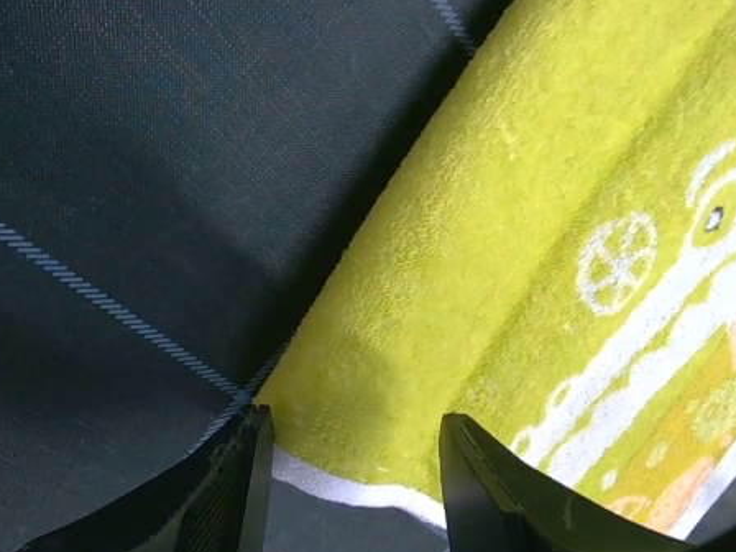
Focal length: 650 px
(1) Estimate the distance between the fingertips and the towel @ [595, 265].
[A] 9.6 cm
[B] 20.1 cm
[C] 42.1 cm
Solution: A
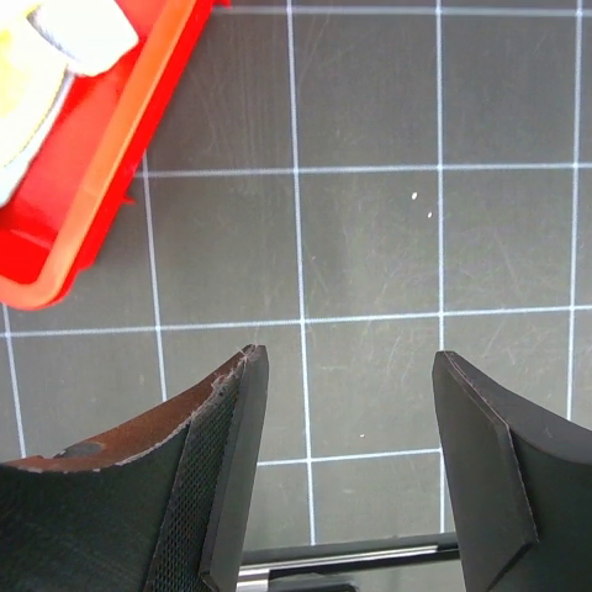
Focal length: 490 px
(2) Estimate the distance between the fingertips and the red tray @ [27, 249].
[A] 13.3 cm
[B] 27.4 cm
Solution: B
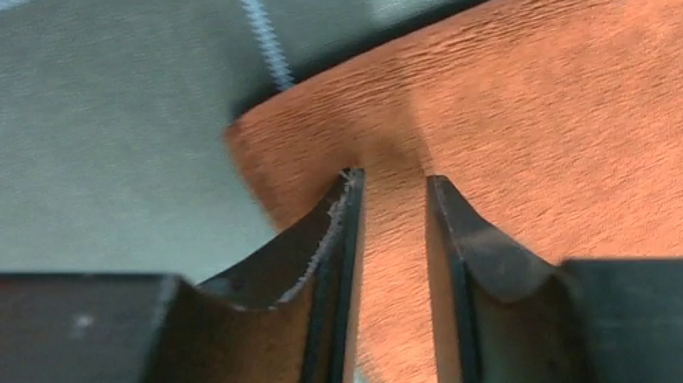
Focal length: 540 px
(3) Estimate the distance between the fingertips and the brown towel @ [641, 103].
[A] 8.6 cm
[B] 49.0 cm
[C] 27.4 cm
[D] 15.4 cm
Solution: A
